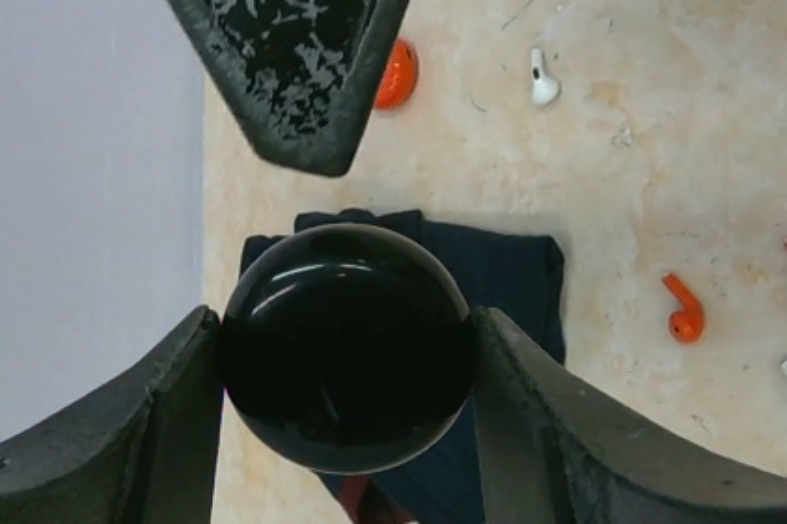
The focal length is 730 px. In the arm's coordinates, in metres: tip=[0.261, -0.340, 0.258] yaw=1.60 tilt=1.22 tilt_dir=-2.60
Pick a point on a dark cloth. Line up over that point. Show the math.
Dark cloth: pixel (511, 273)
Where the gripper would land: (353, 329)
Offset right in the image ≈ -0.134 m, after correcting for the viewing angle (in raw pixels, the point is right of the landing spot)
Offset up in the image ≈ 0.020 m
Image right, in the arm's axes = (cos(yaw), sin(yaw)) = (cos(1.60), sin(1.60)) = (-0.029, 1.000)
Image up, in the arm's axes = (-sin(yaw), cos(yaw)) = (-1.000, -0.029)
Move = offset right * image right + offset up * image up = -0.134 * (-0.029, 1.000) + 0.020 * (-1.000, -0.029) = (-0.016, -0.135) m
Target = tip + move = (0.261, -0.340) + (-0.016, -0.135) = (0.245, -0.475) m
Distance to move = sqrt((-0.016)^2 + (-0.135)^2) = 0.136 m
Already lined up (within 0.02 m)? 0.136 >= 0.02, so no
